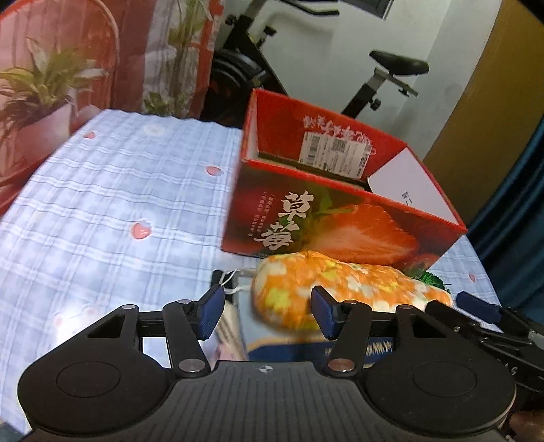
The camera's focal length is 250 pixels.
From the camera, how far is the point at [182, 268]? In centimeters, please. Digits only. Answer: 26.4
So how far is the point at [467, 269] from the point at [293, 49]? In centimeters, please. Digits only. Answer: 120.0
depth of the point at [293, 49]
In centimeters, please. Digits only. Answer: 102.9
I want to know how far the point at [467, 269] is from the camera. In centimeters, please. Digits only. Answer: 41.6
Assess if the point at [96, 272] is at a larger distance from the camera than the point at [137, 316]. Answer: Yep
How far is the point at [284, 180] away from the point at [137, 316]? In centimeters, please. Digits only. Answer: 16.7
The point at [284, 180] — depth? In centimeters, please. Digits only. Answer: 21.8
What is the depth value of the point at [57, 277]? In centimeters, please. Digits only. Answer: 20.2
